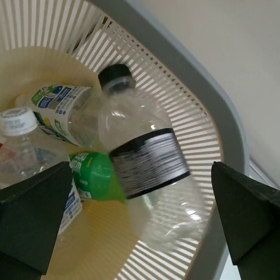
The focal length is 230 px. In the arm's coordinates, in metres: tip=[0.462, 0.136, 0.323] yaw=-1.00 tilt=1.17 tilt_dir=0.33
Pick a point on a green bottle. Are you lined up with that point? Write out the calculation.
Green bottle: pixel (98, 177)
Spot straight below the gripper: (87, 177)
Error right in the image: about 0.012 m
Error up in the image: about 0.000 m
Image right, in the arm's axes = (cos(yaw), sin(yaw)) = (cos(-1.00), sin(-1.00)) = (0.540, -0.841)
Image up, in the arm's axes = (-sin(yaw), cos(yaw)) = (0.841, 0.540)
Move = error right * image right + error up * image up = 0.012 * (0.540, -0.841) + 0.000 * (0.841, 0.540) = (0.006, -0.010) m
Target = tip + move = (0.462, 0.136) + (0.006, -0.010) = (0.468, 0.126) m
Length of the move = sqrt(0.006^2 + (-0.010)^2) = 0.012 m
Lined up (within 0.02 m)? 0.012 < 0.02, so yes
